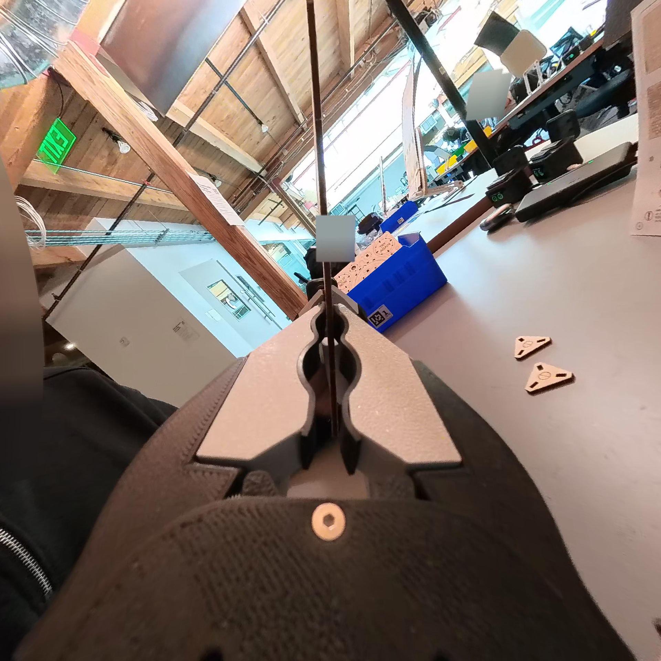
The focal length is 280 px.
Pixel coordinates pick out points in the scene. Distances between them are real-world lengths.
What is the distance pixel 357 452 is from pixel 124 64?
2.863 meters

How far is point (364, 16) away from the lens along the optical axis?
4501 millimetres

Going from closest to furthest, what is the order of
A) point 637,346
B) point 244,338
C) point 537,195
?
1. point 637,346
2. point 537,195
3. point 244,338

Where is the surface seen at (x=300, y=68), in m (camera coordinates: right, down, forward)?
(-0.469, -4.128, 4.367)

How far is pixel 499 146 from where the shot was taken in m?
3.127

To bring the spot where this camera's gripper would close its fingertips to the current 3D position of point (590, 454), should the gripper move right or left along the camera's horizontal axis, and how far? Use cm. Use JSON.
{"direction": "right", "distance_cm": 13.9}

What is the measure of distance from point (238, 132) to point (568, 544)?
583.3 cm

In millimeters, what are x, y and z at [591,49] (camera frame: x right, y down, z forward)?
(1429, -1540, 1520)

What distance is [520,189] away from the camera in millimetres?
560

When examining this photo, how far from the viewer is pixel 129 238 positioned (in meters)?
3.754

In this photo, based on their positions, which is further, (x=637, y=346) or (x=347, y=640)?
(x=637, y=346)

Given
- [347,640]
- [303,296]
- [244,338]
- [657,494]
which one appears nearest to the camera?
[347,640]

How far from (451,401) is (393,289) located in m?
0.434

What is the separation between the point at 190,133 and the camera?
12.373 feet

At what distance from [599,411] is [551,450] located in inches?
1.40

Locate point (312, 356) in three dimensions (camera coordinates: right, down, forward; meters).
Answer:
(-0.007, 0.009, 0.102)

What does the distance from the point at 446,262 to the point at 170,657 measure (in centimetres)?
63.8

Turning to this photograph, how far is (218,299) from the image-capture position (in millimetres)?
4895

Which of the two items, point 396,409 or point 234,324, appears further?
point 234,324

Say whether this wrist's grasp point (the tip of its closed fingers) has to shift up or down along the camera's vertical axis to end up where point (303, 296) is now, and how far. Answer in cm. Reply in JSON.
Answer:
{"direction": "up", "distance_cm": 24.3}

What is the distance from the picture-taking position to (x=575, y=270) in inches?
10.76

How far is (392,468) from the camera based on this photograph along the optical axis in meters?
0.065

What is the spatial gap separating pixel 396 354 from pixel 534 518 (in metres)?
0.054

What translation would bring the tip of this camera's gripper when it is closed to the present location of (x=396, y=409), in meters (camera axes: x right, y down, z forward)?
(0.018, 0.036, -0.076)

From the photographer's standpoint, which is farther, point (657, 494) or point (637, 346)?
point (637, 346)

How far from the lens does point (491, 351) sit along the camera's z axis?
26.8 centimetres

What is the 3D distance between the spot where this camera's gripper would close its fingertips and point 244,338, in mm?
4906
